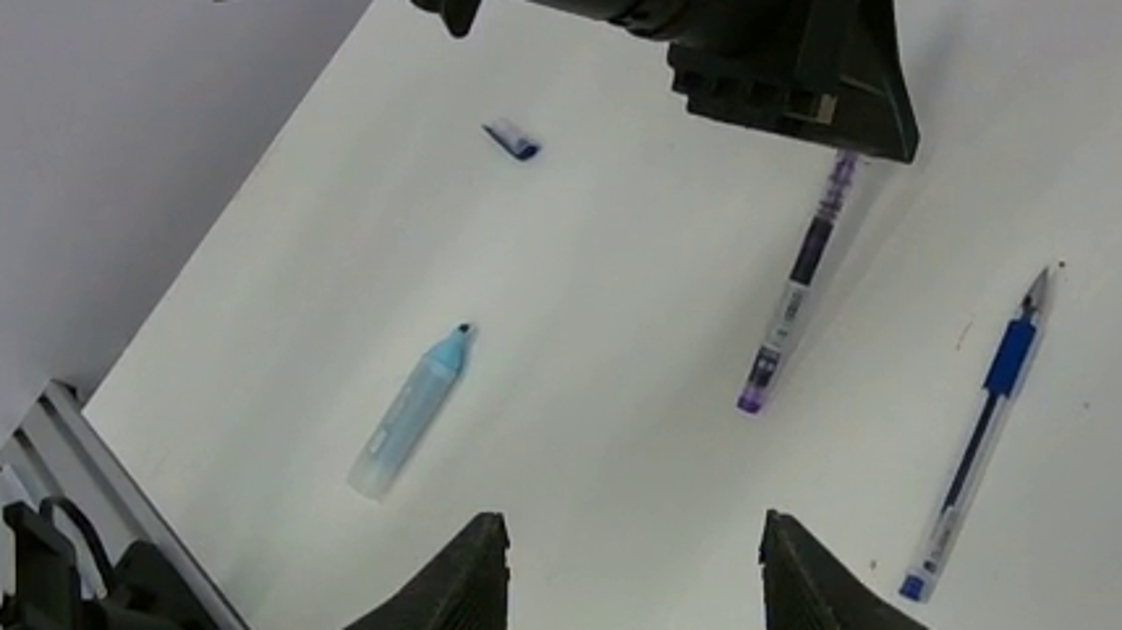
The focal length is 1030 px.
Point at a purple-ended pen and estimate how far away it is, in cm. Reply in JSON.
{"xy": [783, 330], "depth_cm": 43.9}
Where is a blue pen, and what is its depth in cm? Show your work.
Position in the image: (432, 380)
Endpoints: (362, 490), (468, 325)
Span in the image = sqrt((468 - 362)^2 + (490 - 325)^2) = 196 px
Actual span ≈ 10.2 cm
Depth = focal length * actual span / span in the image = 1030 * 10.2 / 196 = 53.6 cm
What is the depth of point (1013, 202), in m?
0.415
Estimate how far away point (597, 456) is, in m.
0.469
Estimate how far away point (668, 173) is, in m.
0.516
